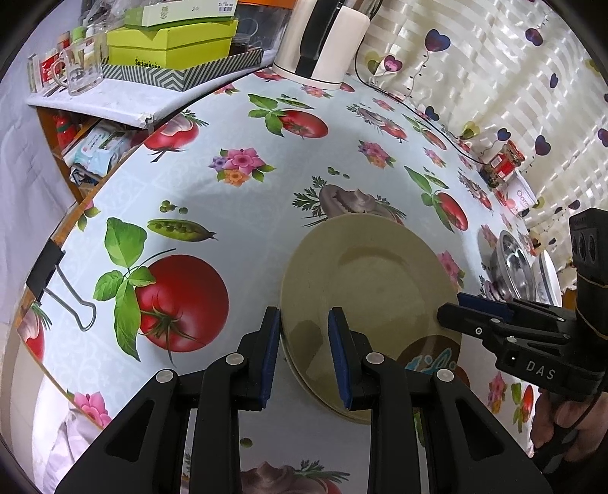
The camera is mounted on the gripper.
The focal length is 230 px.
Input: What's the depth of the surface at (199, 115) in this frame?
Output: The distance between the lens and the surface at (199, 115) is 22.3 centimeters.
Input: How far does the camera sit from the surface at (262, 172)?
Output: In this image, the depth of the surface at (262, 172) is roughly 20.7 centimeters.
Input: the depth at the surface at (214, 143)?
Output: The surface at (214, 143) has a depth from the camera of 20.9 centimeters.
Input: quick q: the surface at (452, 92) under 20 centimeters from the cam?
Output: Nope.
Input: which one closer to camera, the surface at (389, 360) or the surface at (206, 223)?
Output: Of the two, the surface at (389, 360) and the surface at (206, 223), the one nearest the camera is the surface at (389, 360).
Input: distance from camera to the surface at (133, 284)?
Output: The surface at (133, 284) sits 13.1 centimeters from the camera.
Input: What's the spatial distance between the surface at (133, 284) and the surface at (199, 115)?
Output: A string stretched from the surface at (133, 284) to the surface at (199, 115) would measure 20.8 centimeters.
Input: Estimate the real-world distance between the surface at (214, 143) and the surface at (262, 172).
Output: Measured in 3D, the distance from the surface at (214, 143) to the surface at (262, 172) is 6.4 centimeters.
